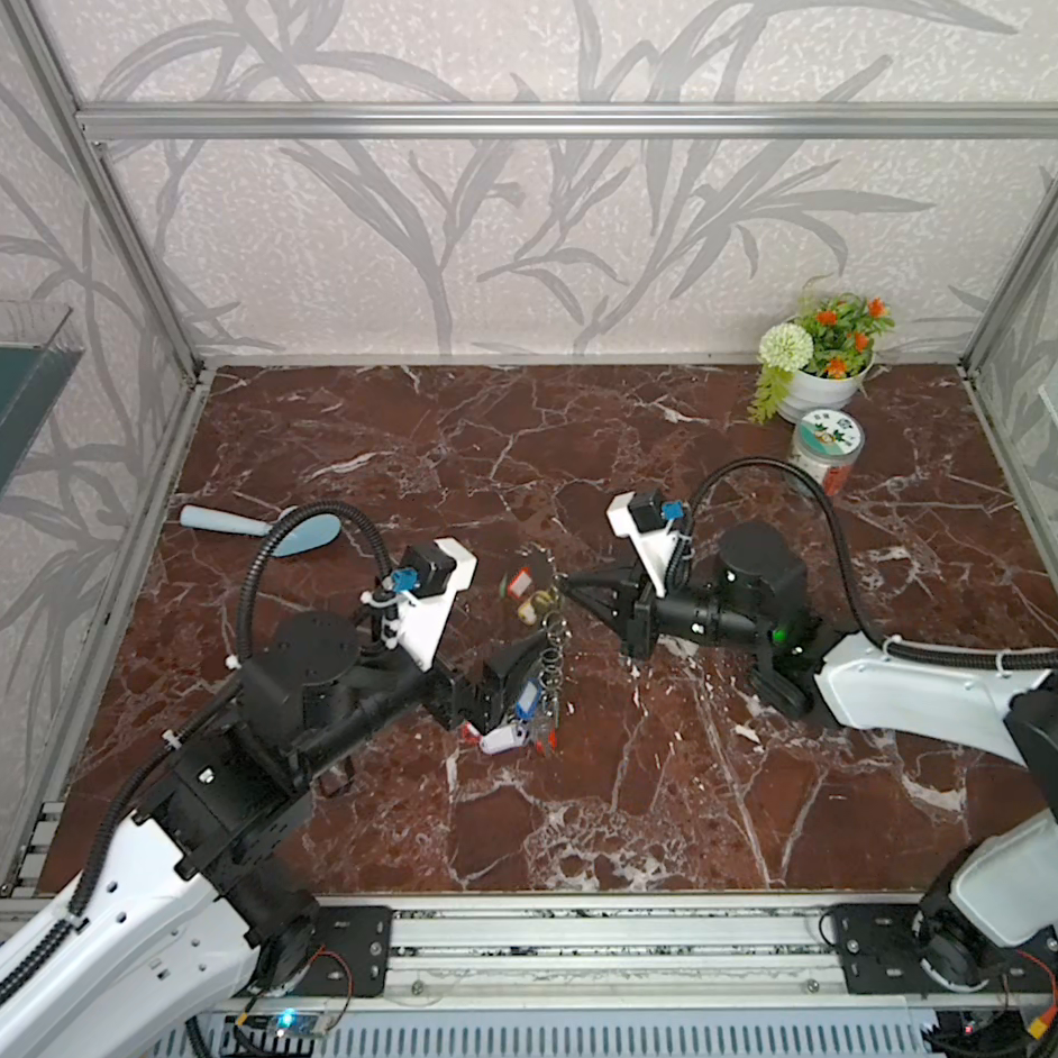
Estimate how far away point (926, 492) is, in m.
1.097
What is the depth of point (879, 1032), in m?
0.715
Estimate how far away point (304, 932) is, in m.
0.664
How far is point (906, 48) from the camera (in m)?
0.934
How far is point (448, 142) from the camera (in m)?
1.017
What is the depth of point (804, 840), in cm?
81.6
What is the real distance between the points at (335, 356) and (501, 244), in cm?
33.1
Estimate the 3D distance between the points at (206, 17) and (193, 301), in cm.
42.2
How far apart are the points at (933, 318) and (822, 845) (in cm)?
77.9
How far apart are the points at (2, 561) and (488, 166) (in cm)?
70.6
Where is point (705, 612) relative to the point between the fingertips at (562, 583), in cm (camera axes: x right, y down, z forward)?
12.7, 1.4, -6.8
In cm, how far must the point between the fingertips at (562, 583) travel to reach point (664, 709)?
21.8
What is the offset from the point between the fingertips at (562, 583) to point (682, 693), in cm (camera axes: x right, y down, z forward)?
13.5, 14.2, 11.0
